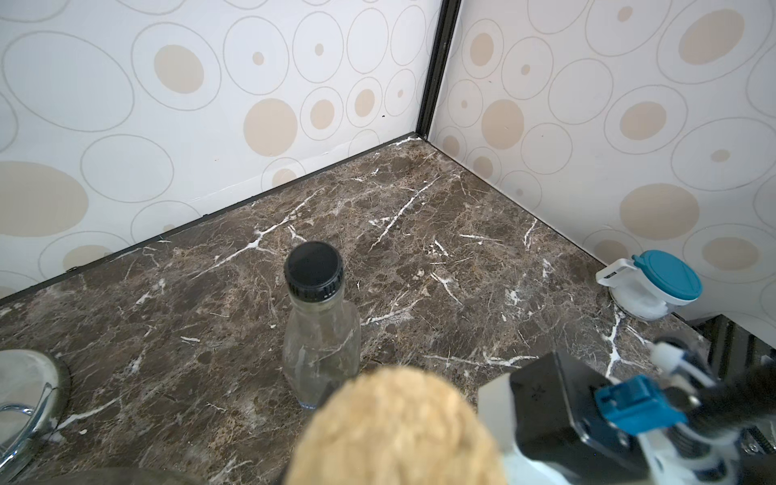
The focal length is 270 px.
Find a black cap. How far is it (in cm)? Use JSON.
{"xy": [313, 268], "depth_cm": 13.2}
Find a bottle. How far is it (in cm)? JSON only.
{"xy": [321, 342], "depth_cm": 16.7}
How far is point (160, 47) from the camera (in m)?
0.351
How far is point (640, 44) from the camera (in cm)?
42.3
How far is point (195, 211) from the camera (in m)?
0.503
